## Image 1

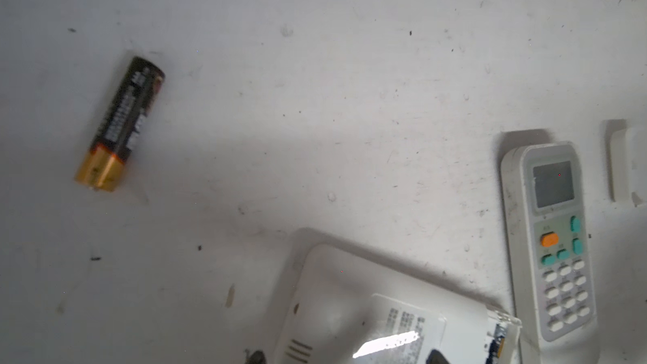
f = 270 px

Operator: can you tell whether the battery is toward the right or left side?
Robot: Left.
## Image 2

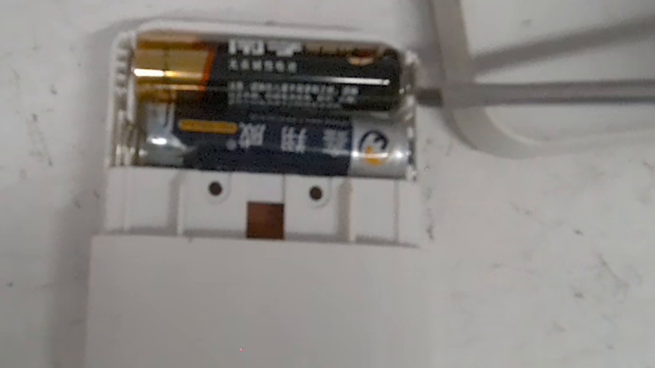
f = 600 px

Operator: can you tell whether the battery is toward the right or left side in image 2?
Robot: Left.
